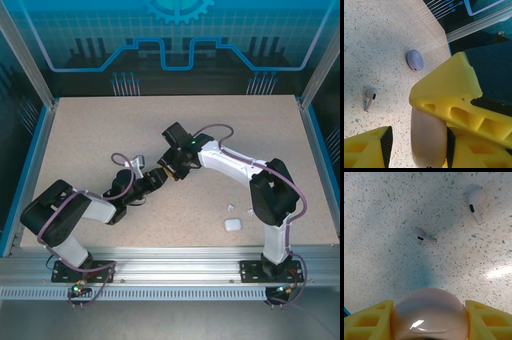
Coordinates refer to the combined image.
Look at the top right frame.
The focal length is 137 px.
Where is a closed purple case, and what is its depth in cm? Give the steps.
Position in the image: (415, 59)
Edge pixels: (411, 50), (418, 70)
Apparent span = √((418 − 411)² + (70 − 50)²) = 21 px
Actual span ≈ 4.7 cm
Depth = focal length × actual span ÷ apparent span = 137 × 4.7 ÷ 21 = 30.7 cm
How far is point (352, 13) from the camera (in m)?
0.20
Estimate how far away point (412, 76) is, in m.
0.30
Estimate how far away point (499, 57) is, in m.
0.07
